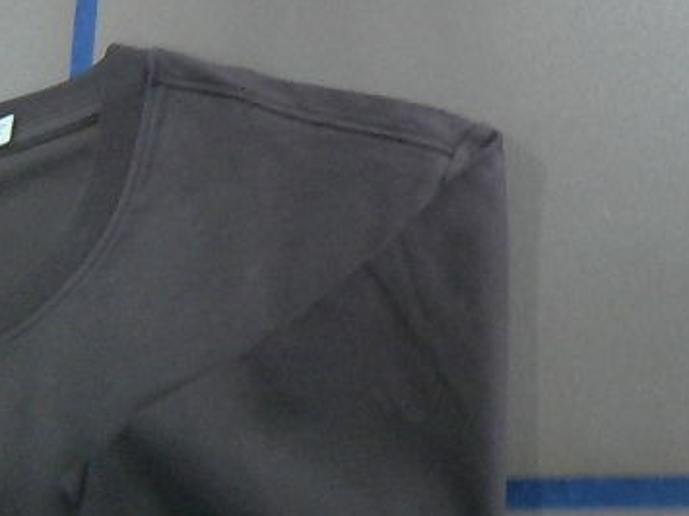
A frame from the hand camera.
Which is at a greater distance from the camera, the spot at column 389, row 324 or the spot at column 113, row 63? spot at column 113, row 63
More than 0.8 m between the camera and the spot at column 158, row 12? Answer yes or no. No.
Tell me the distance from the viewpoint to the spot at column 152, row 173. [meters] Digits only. 0.352
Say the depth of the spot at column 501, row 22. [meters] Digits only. 0.322
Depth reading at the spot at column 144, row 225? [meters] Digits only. 0.348
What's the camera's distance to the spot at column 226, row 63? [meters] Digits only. 0.353
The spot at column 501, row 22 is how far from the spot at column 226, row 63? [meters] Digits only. 0.109
